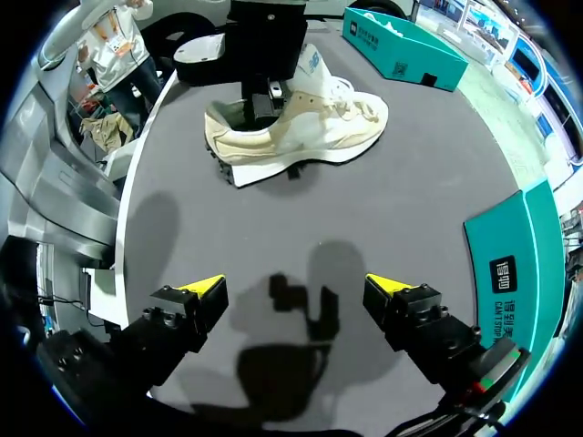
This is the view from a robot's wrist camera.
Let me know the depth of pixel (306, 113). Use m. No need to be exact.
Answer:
About 0.21 meters
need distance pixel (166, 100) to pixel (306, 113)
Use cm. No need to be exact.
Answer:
About 47 centimeters
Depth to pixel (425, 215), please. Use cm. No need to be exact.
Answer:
About 25 centimeters
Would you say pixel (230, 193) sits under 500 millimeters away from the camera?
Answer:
Yep
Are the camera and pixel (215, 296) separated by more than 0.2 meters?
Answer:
Nope
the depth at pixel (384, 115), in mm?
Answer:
About 258 millimeters
